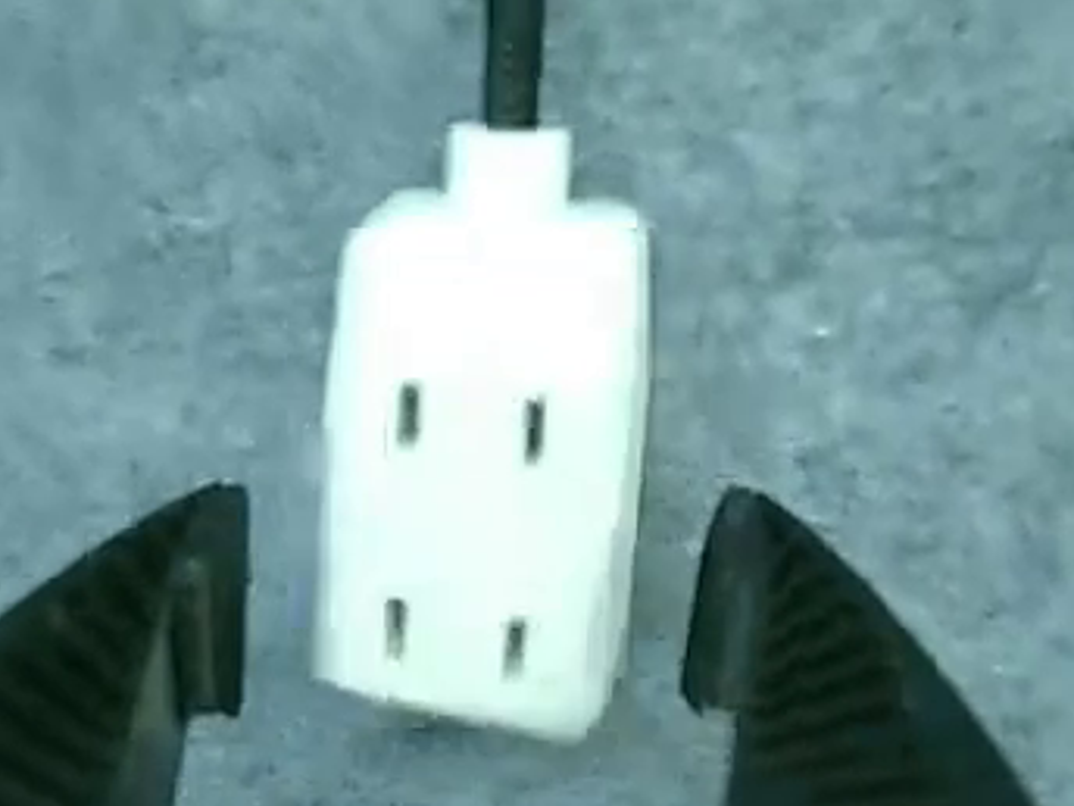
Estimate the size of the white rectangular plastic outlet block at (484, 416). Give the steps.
Physical span ~ 5.8 cm
Endpoints: (463, 720), (505, 128)
Span in pixels = sqrt((505 - 463)**2 + (720 - 128)**2) = 593 px
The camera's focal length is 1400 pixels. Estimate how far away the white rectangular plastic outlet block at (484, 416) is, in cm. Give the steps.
Distance = focal length * physical span / span in pixels = 1400 * 5.8 / 593 = 13.7 cm
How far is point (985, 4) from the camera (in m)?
0.128
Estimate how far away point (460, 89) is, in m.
0.138
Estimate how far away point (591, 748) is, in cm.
15.6
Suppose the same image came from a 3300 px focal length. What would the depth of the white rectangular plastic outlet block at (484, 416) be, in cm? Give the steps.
Distance = focal length * physical span / span in pixels = 3300 * 5.8 / 593 = 32.3 cm
